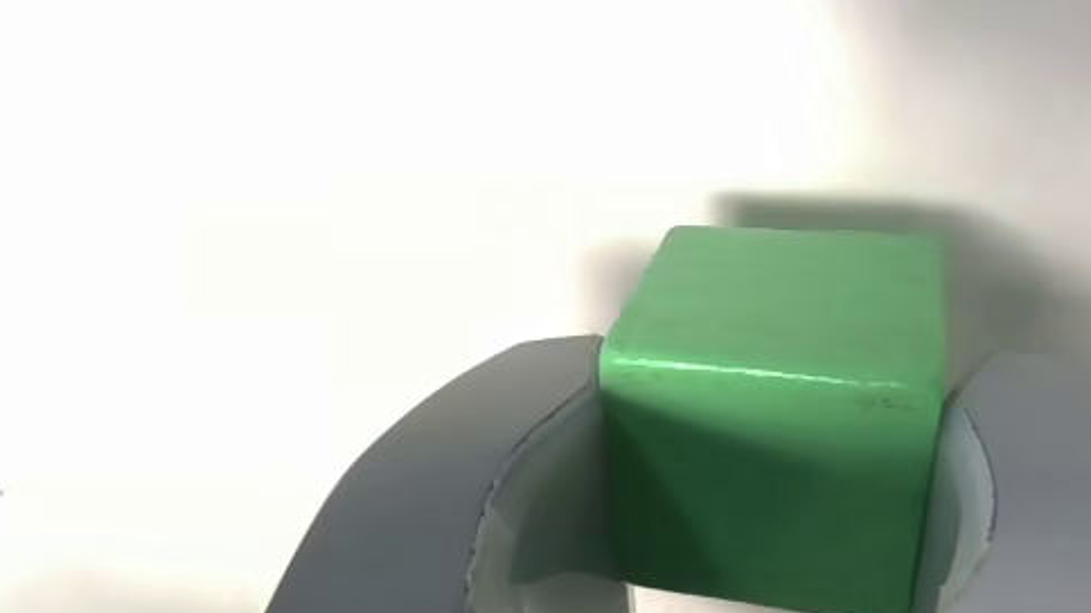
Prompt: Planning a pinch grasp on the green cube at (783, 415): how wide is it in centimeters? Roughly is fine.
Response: 4 cm

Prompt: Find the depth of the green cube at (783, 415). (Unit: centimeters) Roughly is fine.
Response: 10 cm

